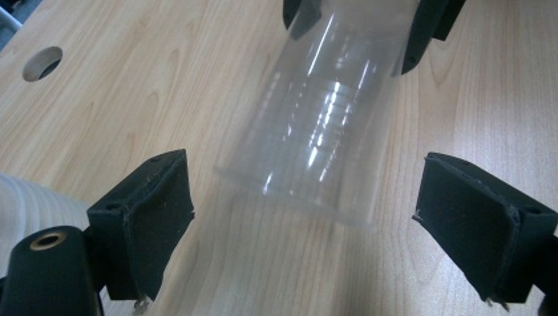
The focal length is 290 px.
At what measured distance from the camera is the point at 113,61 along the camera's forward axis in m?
0.28

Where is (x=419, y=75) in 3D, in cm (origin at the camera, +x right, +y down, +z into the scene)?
(9.7, -5.7, 19.9)

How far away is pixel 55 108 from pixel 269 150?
0.23 metres

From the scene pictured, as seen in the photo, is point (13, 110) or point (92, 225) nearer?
point (92, 225)

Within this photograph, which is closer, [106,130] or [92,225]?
[92,225]

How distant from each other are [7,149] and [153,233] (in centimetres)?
29.0

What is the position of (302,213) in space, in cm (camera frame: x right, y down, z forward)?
(1.4, 3.3, 17.5)

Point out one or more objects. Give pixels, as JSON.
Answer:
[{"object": "clear plastic cup", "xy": [322, 124]}]

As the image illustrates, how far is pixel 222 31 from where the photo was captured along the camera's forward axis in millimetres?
266

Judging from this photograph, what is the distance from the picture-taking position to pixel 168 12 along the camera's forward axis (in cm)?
30.0

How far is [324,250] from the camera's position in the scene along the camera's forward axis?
163 mm

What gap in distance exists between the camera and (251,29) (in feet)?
0.85

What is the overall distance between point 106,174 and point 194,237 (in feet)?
0.32

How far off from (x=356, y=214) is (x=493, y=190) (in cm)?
10.1

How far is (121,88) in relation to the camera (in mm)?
265

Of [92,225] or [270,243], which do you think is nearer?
[92,225]

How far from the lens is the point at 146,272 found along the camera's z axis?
73 millimetres

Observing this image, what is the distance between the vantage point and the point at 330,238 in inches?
6.51
